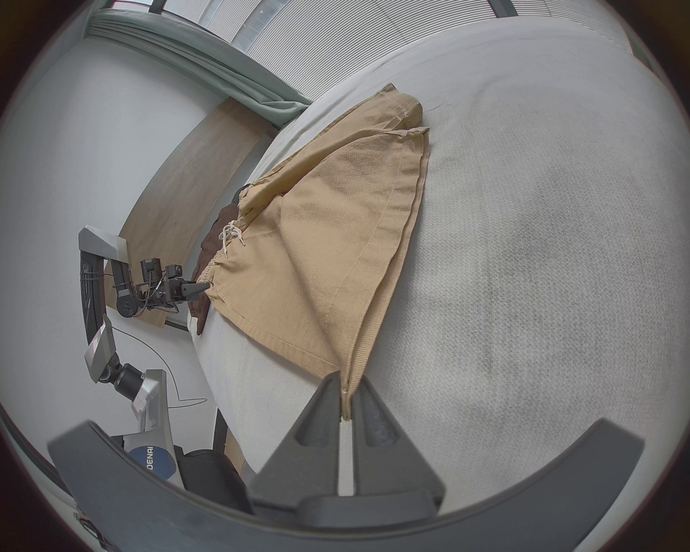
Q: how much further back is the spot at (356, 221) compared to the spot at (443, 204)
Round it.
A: 0.02 metres
